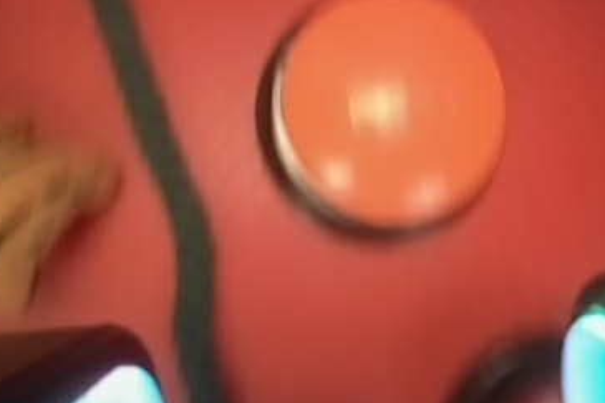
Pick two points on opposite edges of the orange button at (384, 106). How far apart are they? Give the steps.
True size: about 7.2 cm
Edges: (272, 106), (504, 106)
Apparent size = 504 - 272 = 232 px
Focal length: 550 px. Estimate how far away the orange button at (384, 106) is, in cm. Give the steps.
Distance from the camera = focal length * true size / apparent size = 550 * 7.2 / 232 = 17.1 cm
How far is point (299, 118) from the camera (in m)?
0.160
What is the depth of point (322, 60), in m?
0.162
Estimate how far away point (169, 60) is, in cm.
18.8
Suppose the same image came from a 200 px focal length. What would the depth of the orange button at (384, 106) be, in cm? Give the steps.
Distance from the camera = focal length * true size / apparent size = 200 * 7.2 / 232 = 6.2 cm
